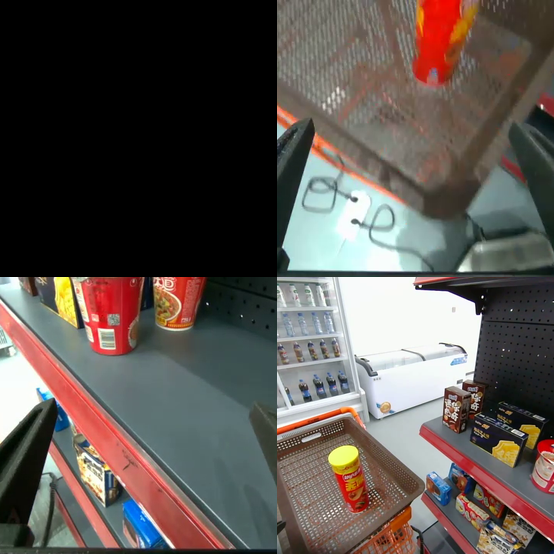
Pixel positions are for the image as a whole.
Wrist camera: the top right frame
1. Nearer to camera: the surface at 550,199, or the surface at 382,71? Reply in plain English.
Measured from the camera, the closer of the surface at 550,199 and the surface at 382,71 is the surface at 550,199.
2. Hey, which is nearer the camera, the surface at 378,43 or the surface at 553,152? Reply in plain English.
Comparing how far the surface at 378,43 and the surface at 553,152 are from the camera, the nearer is the surface at 553,152.
3. The surface at 530,137 — depth? Reply in plain English.
The surface at 530,137 appears at a camera distance of 11.5 cm.
4. Tell me if the surface at 333,41 is beyond 32 cm from the camera. Reply YES or NO.
YES
5. Is the surface at 539,73 at less than 40 cm from the camera? Reply YES or NO.
YES
